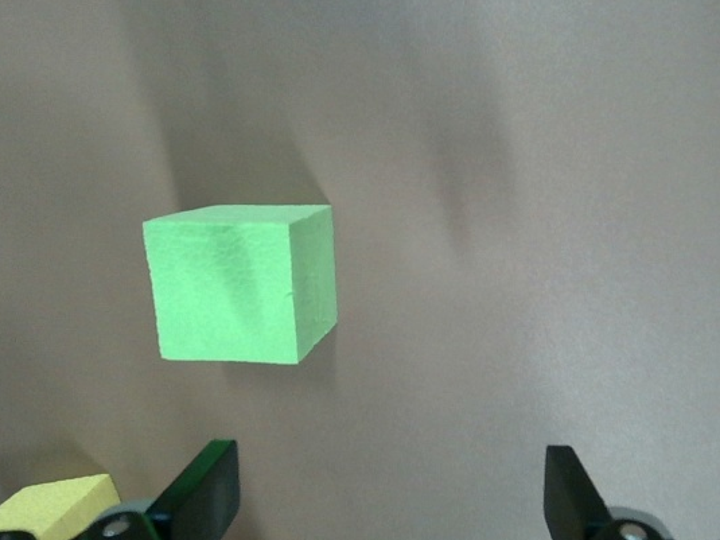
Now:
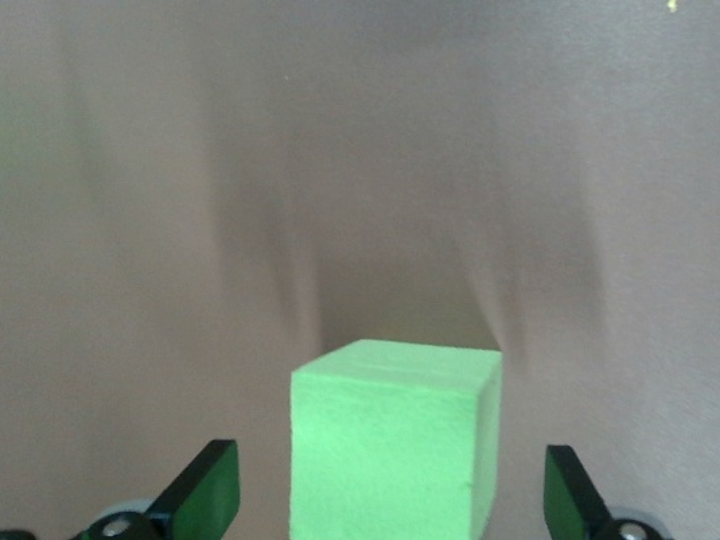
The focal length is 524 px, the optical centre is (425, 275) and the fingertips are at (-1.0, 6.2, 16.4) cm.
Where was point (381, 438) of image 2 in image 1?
[220, 266]
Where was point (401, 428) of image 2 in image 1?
[235, 256]
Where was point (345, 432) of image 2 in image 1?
[192, 265]
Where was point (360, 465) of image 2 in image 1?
[207, 289]
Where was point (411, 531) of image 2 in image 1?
[252, 334]
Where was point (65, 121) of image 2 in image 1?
out of view
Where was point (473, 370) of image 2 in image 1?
[296, 214]
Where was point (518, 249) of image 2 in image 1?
[338, 118]
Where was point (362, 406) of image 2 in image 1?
[203, 242]
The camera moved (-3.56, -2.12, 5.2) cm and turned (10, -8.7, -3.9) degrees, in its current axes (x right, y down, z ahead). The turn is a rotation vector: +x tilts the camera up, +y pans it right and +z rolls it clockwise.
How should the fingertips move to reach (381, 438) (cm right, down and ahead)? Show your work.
Match in image 1: (220, 266)
Lens distortion: small
Corrected for the turn = (220, 266) rotated by (-10, 8.7, 3.9) degrees = (304, 346)
Disparity in y = 346 − 438 = -92 px
Pixels from centre = 346 − 275 = 71 px
Depth = (focal length × move down − pixels from centre × move ahead) ÷ disparity = (524 × (-2.12) − 71 × 5.2) ÷ (-92) = (-1110.88 − 369.2) ÷ (-92) = -1480.08 ÷ (-92) = 16.1 cm
Right of the camera = (x − centre x) × depth ÷ focal length = (381 − 425) × 16.1 ÷ 524 = -1.4 cm
Down from the camera = (y − centre y) × depth ÷ focal length = (438 − 275) × 16.1 ÷ 524 = 5.0 cm
Offset = (right, down, depth) − fingertips = (-1.4, 5.0, 16.1) − (-1.0, 6.2, 16.4) = (-0.4, -1.2, -0.3) cm
Is that point where the fingertips would close? maybe
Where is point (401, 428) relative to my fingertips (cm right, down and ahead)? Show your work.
Match in image 1: (235, 256)
Lens distortion: small
Corrected for the turn = (235, 256) rotated by (-10, 8.7, 3.9) degrees = (319, 337)
Disparity in y = 337 − 428 = -91 px
Pixels from centre = 337 − 275 = 62 px
Depth = (focal length × move down − pixels from centre × move ahead) ÷ disparity = (524 × (-2.12) − 62 × 5.2) ÷ (-91) = (-1110.88 − 322.4) ÷ (-91) = -1433.28 ÷ (-91) = 15.8 cm
Right of the camera = (x − centre x) × depth ÷ focal length = (401 − 425) × 15.8 ÷ 524 = -0.7 cm
Down from the camera = (y − centre y) × depth ÷ focal length = (428 − 275) × 15.8 ÷ 524 = 4.6 cm
Offset = (right, down, depth) − fingertips = (-0.7, 4.6, 15.8) − (-1.0, 6.2, 16.4) = (0.3, -1.6, -0.6) cm
Is that point where the fingertips would close? maybe
